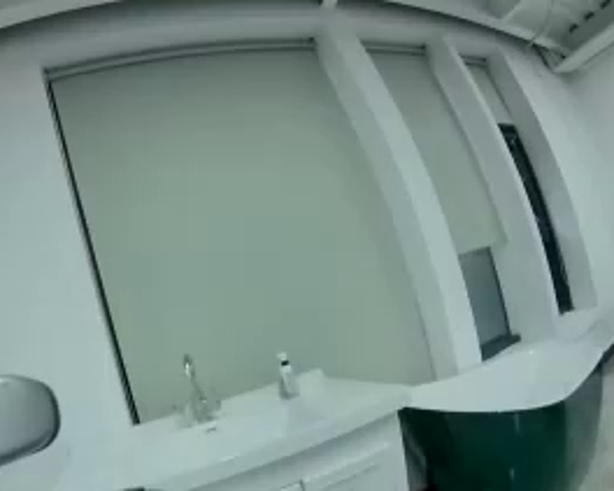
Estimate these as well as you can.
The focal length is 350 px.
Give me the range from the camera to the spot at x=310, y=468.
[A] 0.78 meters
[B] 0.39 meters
A
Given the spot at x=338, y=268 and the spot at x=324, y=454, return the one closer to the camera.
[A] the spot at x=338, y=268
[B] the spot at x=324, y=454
B
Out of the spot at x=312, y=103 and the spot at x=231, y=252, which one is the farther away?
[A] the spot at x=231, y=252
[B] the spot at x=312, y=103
B
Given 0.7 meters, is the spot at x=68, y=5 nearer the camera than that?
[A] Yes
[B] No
B
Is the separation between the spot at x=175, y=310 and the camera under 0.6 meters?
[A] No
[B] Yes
A
